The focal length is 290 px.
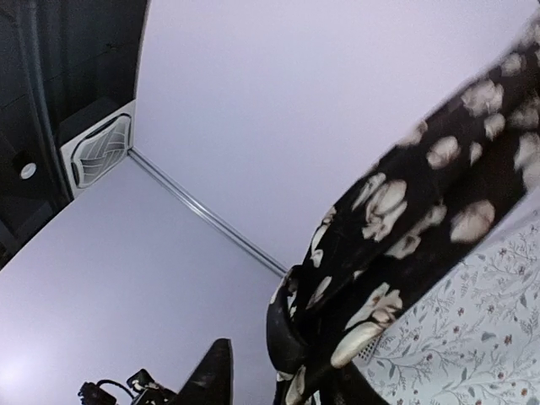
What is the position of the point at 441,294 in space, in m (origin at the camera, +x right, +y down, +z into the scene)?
(0.352, 0.193, 0.502)

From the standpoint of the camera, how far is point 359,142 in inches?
21.30

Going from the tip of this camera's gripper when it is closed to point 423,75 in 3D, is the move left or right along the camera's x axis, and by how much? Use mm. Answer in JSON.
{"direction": "right", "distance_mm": 249}

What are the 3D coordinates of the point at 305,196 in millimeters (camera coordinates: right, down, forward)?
(84, -11, 703)

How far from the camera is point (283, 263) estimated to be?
95.6 centimetres

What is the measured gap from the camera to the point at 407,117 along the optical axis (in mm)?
459

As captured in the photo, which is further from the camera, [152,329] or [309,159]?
[152,329]

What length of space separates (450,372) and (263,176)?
59.9cm

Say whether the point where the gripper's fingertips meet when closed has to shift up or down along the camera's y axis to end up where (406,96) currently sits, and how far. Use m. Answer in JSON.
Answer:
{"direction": "up", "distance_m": 0.230}

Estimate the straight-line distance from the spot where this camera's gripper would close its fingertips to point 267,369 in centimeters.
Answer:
84.8

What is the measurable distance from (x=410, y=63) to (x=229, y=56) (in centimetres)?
35.3

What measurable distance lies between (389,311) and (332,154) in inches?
21.59

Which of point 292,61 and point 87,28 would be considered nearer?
point 292,61

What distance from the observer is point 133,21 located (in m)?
1.160

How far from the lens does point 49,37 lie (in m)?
0.843

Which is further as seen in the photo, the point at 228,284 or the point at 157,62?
the point at 228,284

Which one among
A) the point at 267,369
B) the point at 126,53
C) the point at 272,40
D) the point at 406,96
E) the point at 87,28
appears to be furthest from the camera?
the point at 126,53

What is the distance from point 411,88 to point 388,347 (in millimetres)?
521

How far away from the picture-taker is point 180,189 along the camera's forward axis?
0.941 meters

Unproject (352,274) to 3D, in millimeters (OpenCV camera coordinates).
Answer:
(23, 21, 79)

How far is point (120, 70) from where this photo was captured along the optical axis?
1285 millimetres

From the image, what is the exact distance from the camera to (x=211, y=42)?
532 mm

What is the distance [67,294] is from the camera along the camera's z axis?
62.8 cm

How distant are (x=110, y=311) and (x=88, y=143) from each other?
1.834 feet

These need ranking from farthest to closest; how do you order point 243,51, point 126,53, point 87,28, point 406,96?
point 126,53 > point 87,28 > point 243,51 > point 406,96

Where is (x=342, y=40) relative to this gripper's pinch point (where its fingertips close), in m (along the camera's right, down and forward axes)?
(0.118, -0.321, 0.331)

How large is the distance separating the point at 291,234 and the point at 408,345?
453 mm
